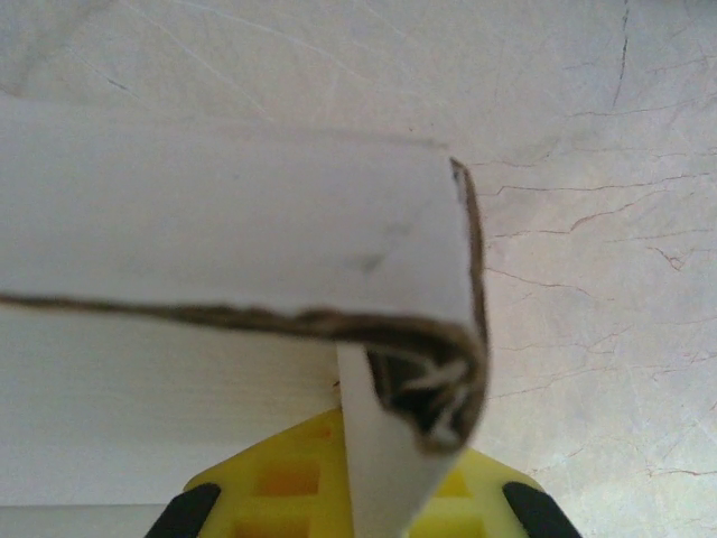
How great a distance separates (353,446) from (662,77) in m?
0.175

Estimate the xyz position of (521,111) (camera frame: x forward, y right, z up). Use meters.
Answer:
(0.151, 0.058, 0.055)

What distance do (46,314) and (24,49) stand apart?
72 mm

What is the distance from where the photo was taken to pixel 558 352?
0.177 metres

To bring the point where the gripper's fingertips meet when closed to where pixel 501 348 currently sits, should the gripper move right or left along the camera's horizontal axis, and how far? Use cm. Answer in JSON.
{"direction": "right", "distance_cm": 5.6}

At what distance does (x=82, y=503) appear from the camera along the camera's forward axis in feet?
0.493

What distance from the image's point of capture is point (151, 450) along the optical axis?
5.92 inches

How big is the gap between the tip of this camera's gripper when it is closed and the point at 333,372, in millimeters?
62

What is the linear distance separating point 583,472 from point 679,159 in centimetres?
13.8

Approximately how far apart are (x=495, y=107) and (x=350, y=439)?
121mm

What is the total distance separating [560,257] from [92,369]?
0.168 metres

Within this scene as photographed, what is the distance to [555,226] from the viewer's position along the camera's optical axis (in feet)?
0.538

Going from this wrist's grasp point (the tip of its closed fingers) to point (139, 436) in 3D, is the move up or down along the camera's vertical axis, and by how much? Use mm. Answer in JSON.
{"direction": "down", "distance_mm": 21}

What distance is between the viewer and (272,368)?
150 mm

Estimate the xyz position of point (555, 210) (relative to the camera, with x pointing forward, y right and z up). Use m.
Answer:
(0.162, 0.075, 0.022)

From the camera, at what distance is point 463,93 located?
5.69 inches

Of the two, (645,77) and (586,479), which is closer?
(645,77)

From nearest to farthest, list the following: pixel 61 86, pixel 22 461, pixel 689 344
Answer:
pixel 61 86 → pixel 22 461 → pixel 689 344

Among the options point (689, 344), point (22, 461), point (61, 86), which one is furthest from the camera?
point (689, 344)

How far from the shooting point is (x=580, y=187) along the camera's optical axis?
0.534 feet

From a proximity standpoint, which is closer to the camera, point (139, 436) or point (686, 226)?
point (139, 436)

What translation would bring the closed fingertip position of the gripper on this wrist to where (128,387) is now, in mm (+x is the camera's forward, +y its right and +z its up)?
(48, -74, -3)

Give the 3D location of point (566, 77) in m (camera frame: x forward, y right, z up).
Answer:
(0.152, 0.074, 0.067)

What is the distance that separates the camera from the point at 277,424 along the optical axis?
15.7 centimetres

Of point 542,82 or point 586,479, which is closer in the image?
point 542,82

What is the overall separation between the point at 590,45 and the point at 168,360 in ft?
0.585

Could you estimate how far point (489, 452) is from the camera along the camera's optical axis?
7.09 inches
